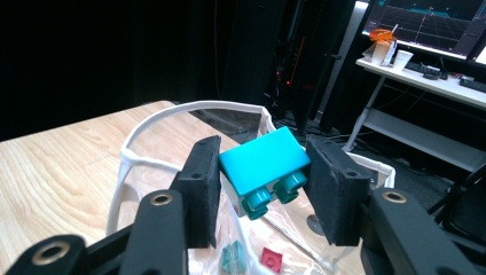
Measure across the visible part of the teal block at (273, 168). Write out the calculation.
Actual size: about 3.1 cm
Edge pixels: (233, 188), (304, 153)
Size in pixels = sqrt((304 - 233)^2 + (188 - 153)^2) = 79 px
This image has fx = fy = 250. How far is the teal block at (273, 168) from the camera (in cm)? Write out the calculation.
Distance = focal length * actual size / size in pixels = 250 * 3.1 / 79 = 9.8 cm
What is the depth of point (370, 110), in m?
1.764
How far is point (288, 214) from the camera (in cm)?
45.4
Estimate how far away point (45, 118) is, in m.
1.188
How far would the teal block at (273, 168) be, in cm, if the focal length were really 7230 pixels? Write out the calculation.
Distance = focal length * actual size / size in pixels = 7230 * 3.1 / 79 = 283.7 cm
